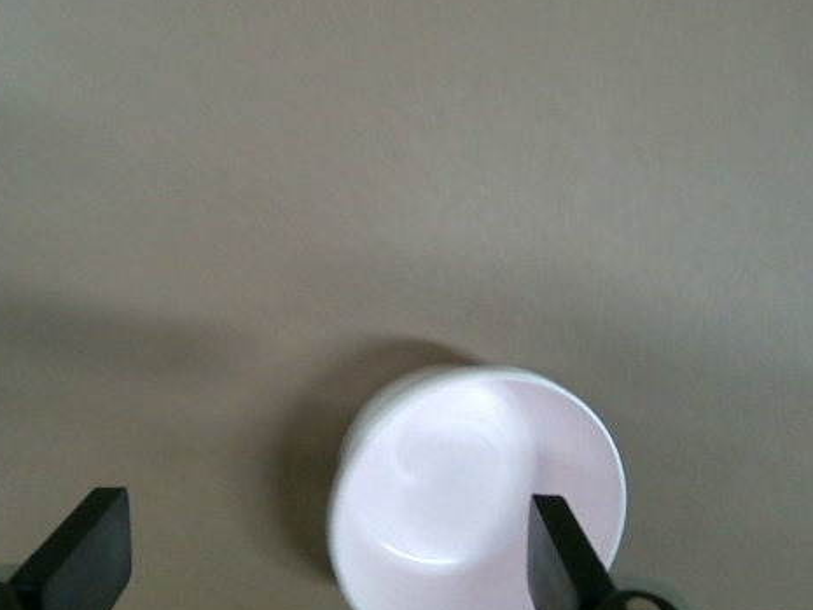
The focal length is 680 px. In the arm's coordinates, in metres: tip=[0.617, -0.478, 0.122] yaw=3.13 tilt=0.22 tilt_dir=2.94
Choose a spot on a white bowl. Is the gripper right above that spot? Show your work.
White bowl: at (446, 457)
Going straight down, the gripper lands at: (285, 391)
Offset right in the image ≈ 0.064 m
Offset up in the image ≈ -0.029 m
Image right, in the arm's axes = (cos(yaw), sin(yaw)) = (cos(3.13), sin(3.13)) = (-1.000, 0.012)
Image up, in the arm's axes = (-sin(yaw), cos(yaw)) = (-0.012, -1.000)
Move = offset right * image right + offset up * image up = 0.064 * (-1.000, 0.012) + (-0.029) * (-0.012, -1.000) = (-0.064, 0.030) m
New position = tip + move = (0.617, -0.478) + (-0.064, 0.030) = (0.553, -0.448) m
Length of the move = sqrt((-0.064)^2 + 0.030^2) = 0.071 m
Lined up (within 0.02 m)? 0.071 >= 0.02, so no
